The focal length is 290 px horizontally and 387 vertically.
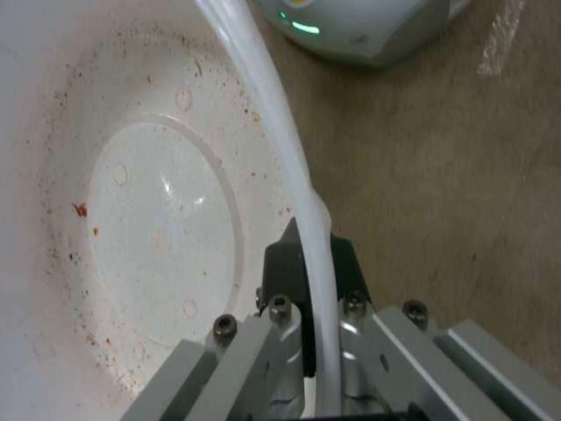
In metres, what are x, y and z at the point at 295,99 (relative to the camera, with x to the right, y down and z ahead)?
(0.044, -0.235, 0.803)

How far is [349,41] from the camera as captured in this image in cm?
56.1

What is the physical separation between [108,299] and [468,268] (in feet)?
2.412

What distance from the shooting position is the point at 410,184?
2.309 feet

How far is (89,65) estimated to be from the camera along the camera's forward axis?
17.0 centimetres

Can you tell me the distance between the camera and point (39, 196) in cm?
18.6

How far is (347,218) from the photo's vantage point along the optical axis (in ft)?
2.547

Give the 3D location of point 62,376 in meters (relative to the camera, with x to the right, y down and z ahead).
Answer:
(-0.143, 0.081, 0.186)

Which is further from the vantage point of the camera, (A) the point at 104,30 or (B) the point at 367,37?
(B) the point at 367,37

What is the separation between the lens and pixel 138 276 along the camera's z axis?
194 mm

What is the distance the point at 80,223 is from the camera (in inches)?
7.71

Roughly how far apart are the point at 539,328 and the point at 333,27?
65.8cm

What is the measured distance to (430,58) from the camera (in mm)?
662

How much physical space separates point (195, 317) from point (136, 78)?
118 millimetres

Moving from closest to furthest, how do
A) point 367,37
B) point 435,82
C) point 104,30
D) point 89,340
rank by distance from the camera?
point 104,30
point 89,340
point 367,37
point 435,82

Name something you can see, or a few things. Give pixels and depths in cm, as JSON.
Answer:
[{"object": "container", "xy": [158, 204], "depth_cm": 18.4}]

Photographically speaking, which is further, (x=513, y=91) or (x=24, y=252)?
(x=513, y=91)

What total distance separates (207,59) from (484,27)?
705 mm
